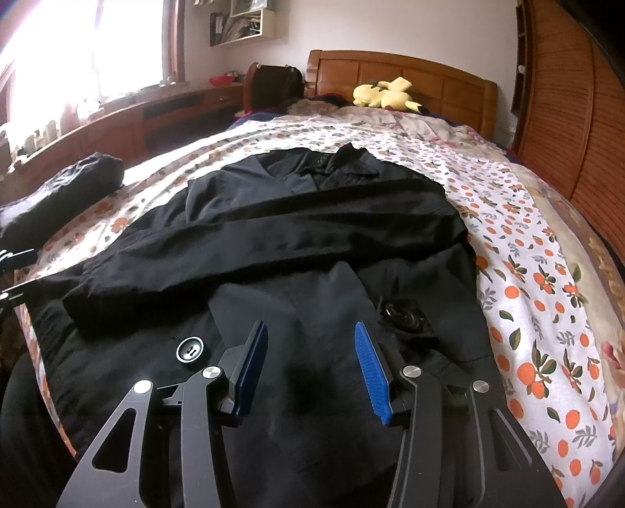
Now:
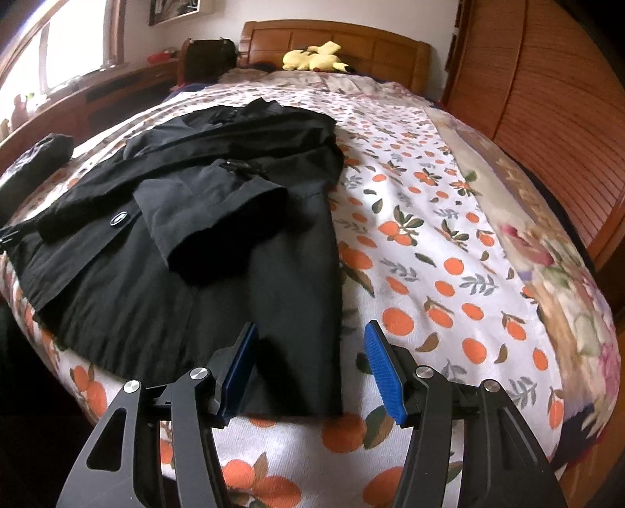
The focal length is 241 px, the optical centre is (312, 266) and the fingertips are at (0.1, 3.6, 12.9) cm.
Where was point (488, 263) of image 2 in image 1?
[593, 404]
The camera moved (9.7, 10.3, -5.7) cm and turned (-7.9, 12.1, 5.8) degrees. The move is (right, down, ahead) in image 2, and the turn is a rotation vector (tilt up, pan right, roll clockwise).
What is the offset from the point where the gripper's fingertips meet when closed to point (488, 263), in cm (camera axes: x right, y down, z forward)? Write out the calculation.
Same point in image 1: (593, 404)
Lens distortion: too large to triangulate
Depth ≈ 20.7 cm
Right of the camera ≈ 18.9 cm
Down from the camera ≈ -0.3 cm
Offset = (right, down, depth) − fingertips = (18.9, -0.3, 20.7) − (0.1, 3.6, 12.9) = (18.8, -3.9, 7.8) cm
Between the fingers? no
